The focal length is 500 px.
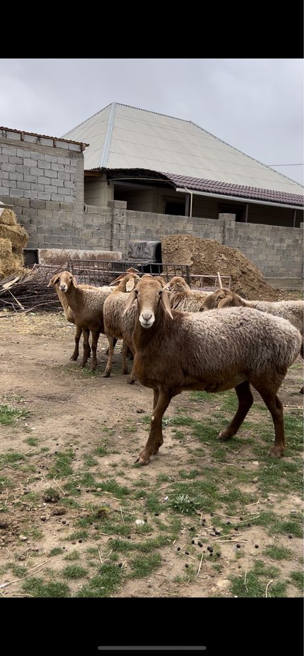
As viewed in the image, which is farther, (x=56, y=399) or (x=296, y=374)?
(x=296, y=374)

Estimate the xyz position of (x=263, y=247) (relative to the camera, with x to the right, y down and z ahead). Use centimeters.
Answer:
(482, -350, 2175)

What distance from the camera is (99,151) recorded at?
23547 mm

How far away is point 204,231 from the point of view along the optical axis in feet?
64.7

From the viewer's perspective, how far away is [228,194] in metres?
23.7

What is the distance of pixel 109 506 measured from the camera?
399cm

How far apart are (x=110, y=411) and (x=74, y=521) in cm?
253

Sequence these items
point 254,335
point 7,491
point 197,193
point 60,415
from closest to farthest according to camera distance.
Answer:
point 7,491, point 254,335, point 60,415, point 197,193

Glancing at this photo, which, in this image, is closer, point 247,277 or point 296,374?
point 296,374

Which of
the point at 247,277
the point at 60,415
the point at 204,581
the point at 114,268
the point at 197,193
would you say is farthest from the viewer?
the point at 197,193

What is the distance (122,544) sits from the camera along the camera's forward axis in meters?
3.46

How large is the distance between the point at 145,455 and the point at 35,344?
5435mm

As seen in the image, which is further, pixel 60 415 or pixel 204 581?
pixel 60 415

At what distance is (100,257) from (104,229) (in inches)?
67.1

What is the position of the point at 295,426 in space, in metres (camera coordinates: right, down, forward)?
(1.71, 1.18, 6.00)

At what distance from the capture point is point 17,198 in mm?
15086

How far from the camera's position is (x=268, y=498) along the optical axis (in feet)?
13.9

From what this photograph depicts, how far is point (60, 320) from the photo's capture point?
12359 millimetres

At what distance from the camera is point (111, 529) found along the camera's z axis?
3.66 metres

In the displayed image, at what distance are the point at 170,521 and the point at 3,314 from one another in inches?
382

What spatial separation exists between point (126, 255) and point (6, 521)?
14.1 m

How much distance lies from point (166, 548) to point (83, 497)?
95 centimetres

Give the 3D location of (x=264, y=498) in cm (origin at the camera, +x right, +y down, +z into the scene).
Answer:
(94, 144, 424)
